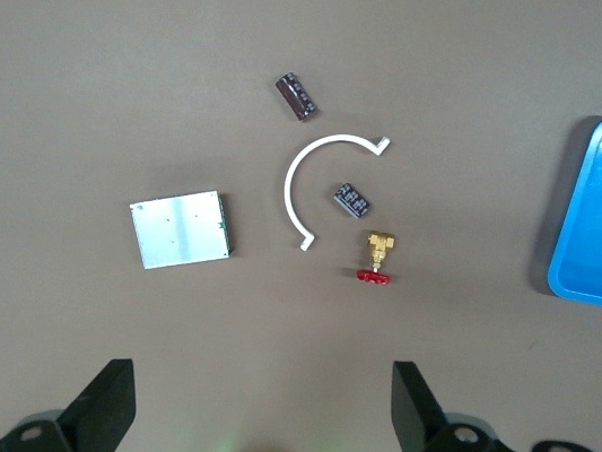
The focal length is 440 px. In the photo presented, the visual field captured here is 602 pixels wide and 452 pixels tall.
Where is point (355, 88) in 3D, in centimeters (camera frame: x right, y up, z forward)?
(7.6, 19.4, 61.6)

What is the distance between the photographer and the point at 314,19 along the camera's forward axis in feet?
1.968

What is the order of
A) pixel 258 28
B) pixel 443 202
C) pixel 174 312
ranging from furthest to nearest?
pixel 174 312 → pixel 443 202 → pixel 258 28

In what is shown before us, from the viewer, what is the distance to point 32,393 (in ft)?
2.397

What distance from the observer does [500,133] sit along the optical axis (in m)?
0.622

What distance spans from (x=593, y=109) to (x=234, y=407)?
702 mm

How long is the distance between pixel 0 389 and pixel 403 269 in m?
0.703

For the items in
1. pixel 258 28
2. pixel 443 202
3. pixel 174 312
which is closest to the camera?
pixel 258 28

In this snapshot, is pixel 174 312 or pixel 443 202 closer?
pixel 443 202

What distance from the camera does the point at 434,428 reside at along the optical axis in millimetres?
115

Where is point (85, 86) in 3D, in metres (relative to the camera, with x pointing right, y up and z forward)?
(-0.316, 0.204, 0.627)

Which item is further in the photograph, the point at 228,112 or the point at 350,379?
the point at 350,379

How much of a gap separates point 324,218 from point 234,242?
0.142 meters

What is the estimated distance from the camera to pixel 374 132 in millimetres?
628

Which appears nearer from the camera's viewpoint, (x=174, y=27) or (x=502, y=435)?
(x=174, y=27)

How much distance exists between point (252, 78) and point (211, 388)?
0.492 m

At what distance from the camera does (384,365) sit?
699 millimetres

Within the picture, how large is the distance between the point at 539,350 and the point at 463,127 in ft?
1.202

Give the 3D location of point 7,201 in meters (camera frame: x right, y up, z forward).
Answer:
(-0.457, 0.038, 0.665)

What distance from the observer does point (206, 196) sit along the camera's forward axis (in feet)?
2.023

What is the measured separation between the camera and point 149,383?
0.719 m

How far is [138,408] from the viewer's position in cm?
72.9

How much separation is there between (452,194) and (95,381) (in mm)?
590
